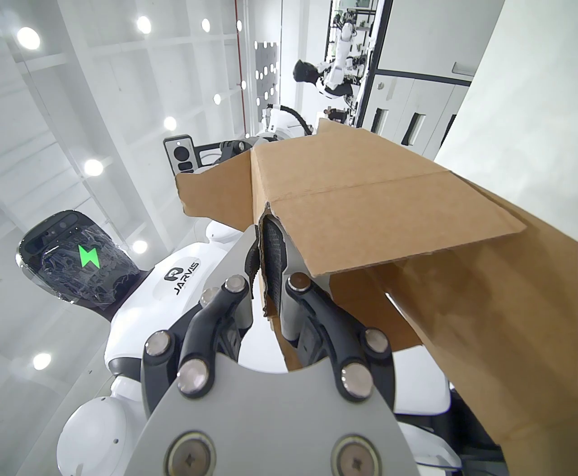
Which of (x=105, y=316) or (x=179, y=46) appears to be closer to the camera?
(x=105, y=316)

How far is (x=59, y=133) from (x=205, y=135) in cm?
259.0

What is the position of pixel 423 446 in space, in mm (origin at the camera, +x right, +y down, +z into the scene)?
(262, 385, 357)

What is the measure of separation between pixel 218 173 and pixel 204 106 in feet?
18.86

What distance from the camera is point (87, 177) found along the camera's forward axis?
355.9cm

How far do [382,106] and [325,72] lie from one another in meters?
1.30

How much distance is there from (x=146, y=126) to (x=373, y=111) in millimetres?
4725

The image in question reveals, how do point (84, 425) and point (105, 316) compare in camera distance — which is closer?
point (84, 425)

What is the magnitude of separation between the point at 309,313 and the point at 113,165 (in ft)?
16.25

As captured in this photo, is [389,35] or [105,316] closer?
[105,316]

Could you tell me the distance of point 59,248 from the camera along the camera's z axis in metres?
0.41

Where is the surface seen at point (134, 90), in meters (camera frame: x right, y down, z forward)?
(-2.666, -2.649, 3.819)

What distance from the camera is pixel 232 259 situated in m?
0.10

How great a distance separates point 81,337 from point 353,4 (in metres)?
7.69

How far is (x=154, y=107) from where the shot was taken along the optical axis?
13.563 ft

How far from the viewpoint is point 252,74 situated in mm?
5411

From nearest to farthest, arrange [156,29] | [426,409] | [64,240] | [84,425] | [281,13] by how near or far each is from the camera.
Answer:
[84,425] < [426,409] < [64,240] < [156,29] < [281,13]

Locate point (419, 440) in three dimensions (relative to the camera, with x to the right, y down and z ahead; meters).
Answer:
(0.252, 0.371, 0.355)

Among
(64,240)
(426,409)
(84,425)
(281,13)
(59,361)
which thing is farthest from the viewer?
(281,13)

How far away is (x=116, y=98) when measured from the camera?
11.881 ft

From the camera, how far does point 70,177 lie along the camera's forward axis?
3335mm

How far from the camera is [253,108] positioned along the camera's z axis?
5.80 meters

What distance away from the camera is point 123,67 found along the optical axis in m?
3.61
